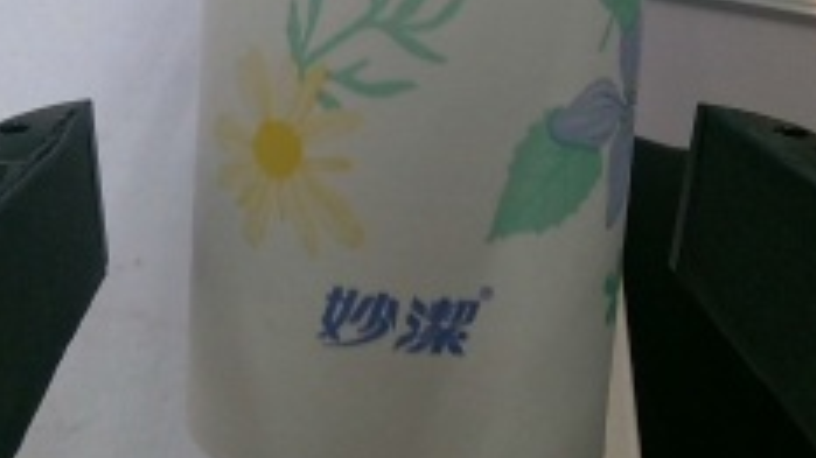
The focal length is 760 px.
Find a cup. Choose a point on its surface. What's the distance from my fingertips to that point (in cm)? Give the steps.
Where the fingertips would meet: at (387, 186), depth: about 11.4 cm
Cup: at (404, 152), depth: about 8.2 cm
Ahead = object depth - fingertip depth = 8.2 - 11.4 = -3.2 cm
Right of the fingertips: about -0.1 cm
Down from the fingertips: about -0.6 cm
Straight-line distance = sqrt(ahead^2 + right^2 + down^2) = sqrt((-3.2)^2 + (-0.1)^2 + (-0.6)^2) = 3.3 cm
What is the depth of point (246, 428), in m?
0.09
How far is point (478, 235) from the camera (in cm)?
8.3
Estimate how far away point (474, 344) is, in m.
0.08
